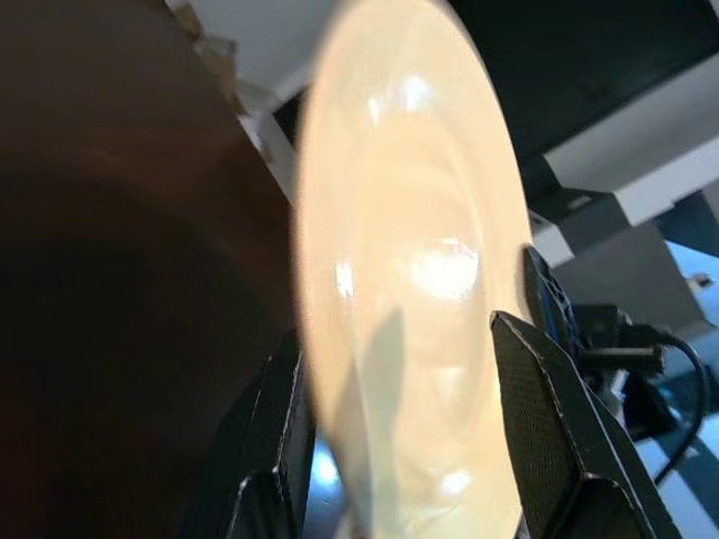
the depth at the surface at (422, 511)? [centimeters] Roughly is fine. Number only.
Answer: 13
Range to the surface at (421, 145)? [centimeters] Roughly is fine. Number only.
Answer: 16
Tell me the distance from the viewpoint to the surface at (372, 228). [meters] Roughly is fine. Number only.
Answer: 0.13
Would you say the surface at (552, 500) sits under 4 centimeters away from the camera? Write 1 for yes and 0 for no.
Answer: 0
